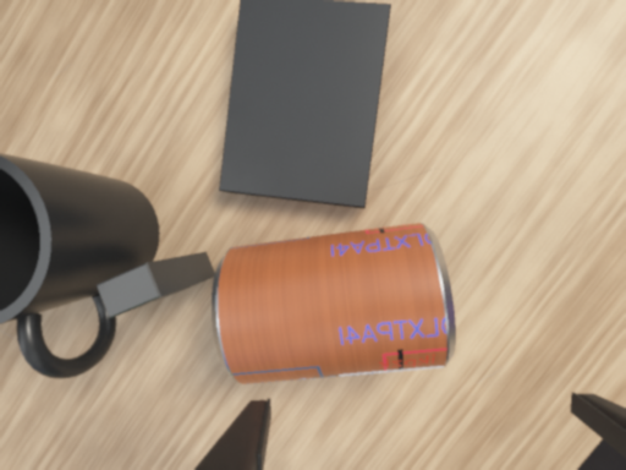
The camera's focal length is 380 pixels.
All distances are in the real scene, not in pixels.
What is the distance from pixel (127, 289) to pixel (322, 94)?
0.148 m
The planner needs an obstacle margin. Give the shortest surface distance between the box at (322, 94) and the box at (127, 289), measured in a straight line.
0.041 m
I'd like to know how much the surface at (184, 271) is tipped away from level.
90 degrees
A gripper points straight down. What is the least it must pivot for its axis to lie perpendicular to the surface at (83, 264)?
89 degrees
